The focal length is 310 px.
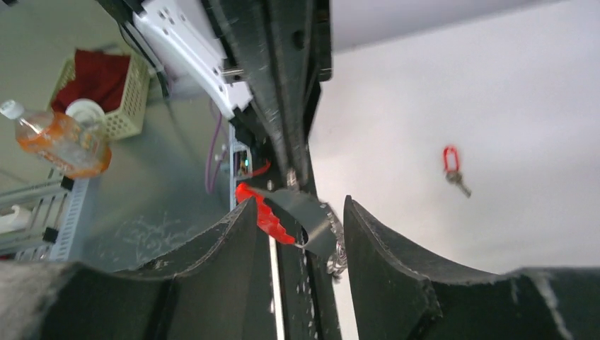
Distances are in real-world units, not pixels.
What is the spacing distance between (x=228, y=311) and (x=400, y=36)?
2.804ft

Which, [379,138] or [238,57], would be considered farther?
[379,138]

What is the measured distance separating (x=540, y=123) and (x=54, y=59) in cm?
121.2

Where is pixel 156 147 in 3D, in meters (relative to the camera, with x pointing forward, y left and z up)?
(0.690, 0.331, 0.051)

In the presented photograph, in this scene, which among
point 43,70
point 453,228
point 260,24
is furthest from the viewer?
point 43,70

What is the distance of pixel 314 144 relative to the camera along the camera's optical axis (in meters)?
0.619

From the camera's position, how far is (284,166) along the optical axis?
0.585 ft

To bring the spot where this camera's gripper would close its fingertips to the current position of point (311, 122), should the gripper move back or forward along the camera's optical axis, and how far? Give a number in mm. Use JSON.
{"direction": "forward", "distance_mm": 59}

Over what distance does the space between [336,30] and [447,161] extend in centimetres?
43.9

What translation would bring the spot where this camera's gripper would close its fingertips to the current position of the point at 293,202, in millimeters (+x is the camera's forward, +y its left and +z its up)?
(42, 4, -4)

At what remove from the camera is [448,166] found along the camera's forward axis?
0.535 metres

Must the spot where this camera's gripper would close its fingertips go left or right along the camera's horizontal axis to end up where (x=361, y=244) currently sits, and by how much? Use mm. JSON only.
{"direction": "right", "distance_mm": 22}

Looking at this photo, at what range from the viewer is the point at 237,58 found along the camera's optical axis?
6.30 inches

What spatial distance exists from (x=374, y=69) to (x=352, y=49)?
0.291ft

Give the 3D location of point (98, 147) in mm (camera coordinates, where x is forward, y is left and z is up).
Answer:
(653, 440, 48)

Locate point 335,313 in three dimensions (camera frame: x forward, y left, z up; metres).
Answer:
(0.457, -0.049, -0.215)

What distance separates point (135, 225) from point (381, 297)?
0.624 m

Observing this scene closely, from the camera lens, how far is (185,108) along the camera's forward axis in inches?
29.25

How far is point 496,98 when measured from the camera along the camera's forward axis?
0.591 meters

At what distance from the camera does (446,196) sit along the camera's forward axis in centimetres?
51.3

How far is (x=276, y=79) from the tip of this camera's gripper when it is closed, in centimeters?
6.9

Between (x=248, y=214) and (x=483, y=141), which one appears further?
(x=483, y=141)

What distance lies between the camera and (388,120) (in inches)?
24.17

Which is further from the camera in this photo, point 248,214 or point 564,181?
point 564,181

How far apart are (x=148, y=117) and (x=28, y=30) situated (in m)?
0.498

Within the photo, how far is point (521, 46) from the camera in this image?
0.645 meters

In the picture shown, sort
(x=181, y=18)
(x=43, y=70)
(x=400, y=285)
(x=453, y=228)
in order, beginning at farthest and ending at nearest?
(x=43, y=70) > (x=453, y=228) > (x=181, y=18) > (x=400, y=285)
